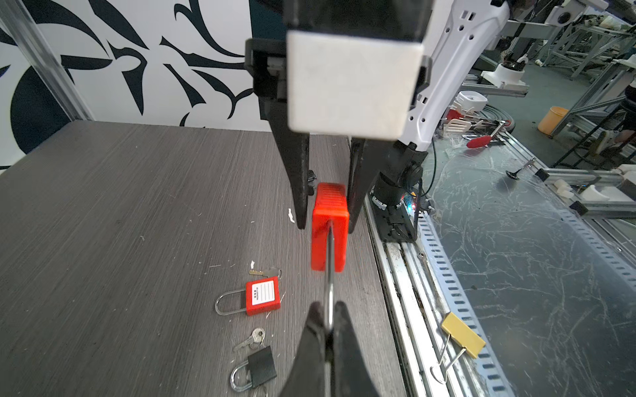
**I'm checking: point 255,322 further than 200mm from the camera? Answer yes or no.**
yes

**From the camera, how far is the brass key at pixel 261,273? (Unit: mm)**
about 355mm

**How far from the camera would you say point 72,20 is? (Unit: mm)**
about 486mm

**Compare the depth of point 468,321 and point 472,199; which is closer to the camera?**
point 468,321

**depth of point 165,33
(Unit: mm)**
about 516mm

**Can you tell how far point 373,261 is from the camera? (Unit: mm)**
about 397mm

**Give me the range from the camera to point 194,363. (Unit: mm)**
about 271mm

